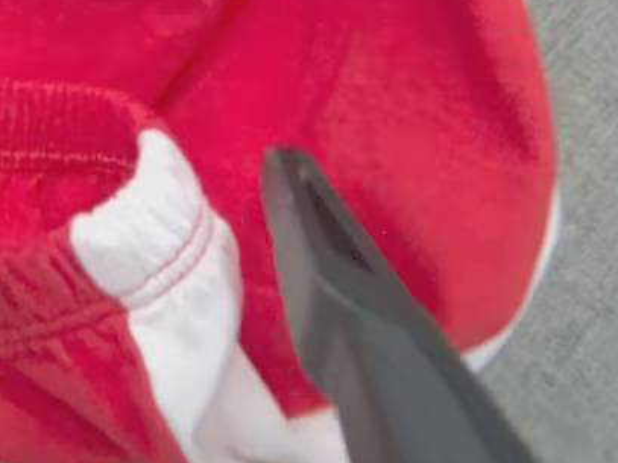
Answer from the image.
[INFO] closest between the surface at (141, 2) and the surface at (400, 393): the surface at (400, 393)
[INFO] the surface at (2, 182) distance to camera: 12 centimeters
[INFO] range the surface at (400, 393) to the surface at (324, 105): 6 centimeters
[INFO] the surface at (78, 113) camera distance: 12 centimeters
[INFO] the surface at (236, 167) depth from viewpoint: 13 centimeters
